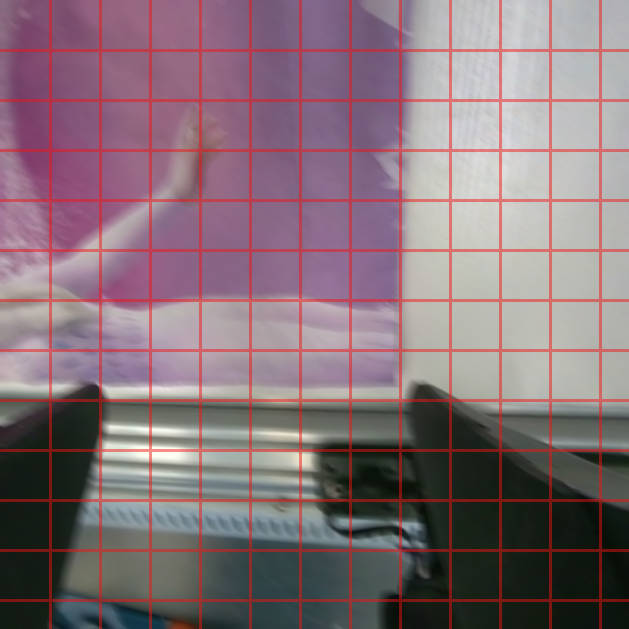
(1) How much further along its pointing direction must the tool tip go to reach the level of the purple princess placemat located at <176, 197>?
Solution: 132 millimeters
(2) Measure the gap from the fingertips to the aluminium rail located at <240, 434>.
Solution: 222 millimeters
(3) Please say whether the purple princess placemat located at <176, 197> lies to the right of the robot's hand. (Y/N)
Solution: N
